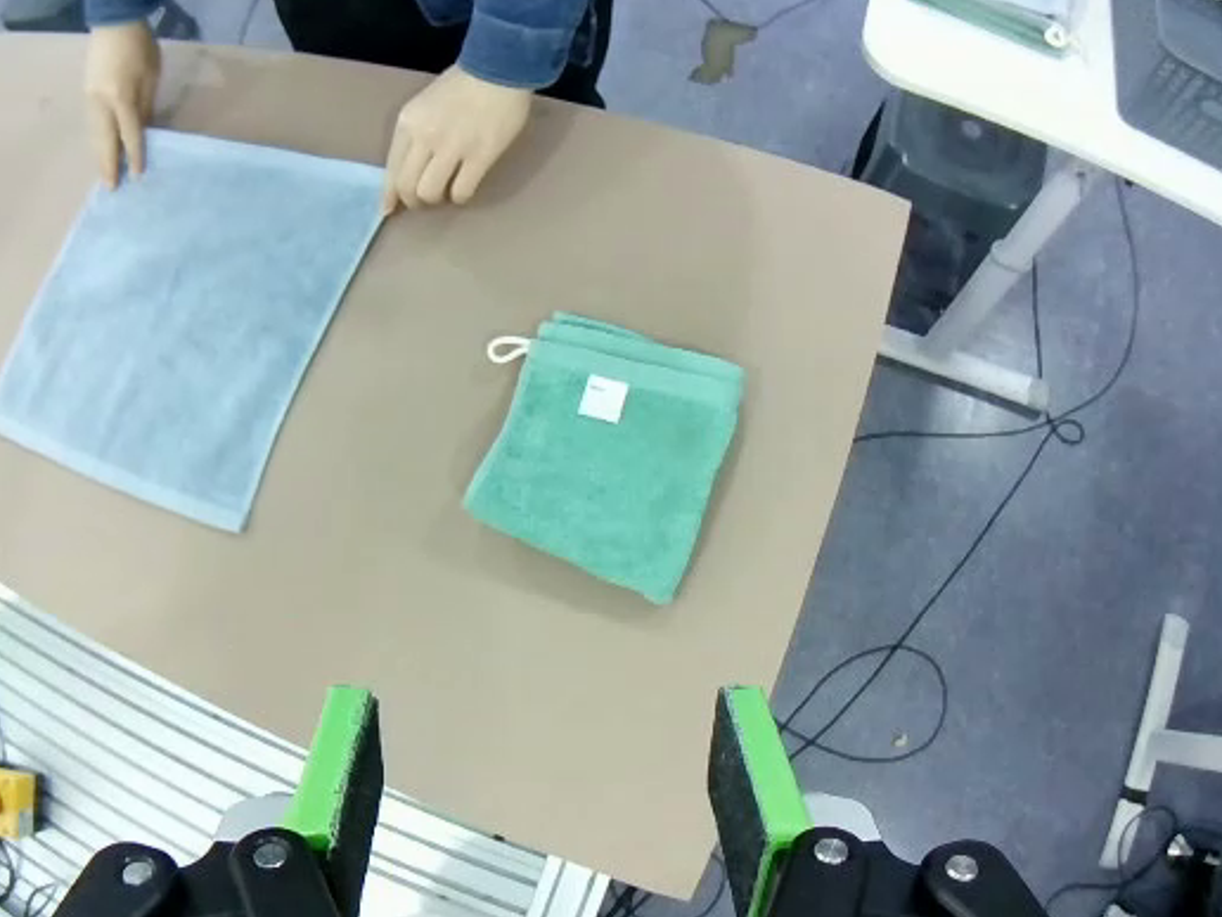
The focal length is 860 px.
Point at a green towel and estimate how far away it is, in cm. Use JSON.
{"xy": [605, 486], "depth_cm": 62.5}
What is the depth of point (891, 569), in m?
1.48
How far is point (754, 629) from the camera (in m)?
0.62
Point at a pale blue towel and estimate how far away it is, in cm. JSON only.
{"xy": [178, 318], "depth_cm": 73.1}
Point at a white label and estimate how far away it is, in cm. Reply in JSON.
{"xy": [605, 392], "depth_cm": 64.6}
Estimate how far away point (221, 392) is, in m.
0.71
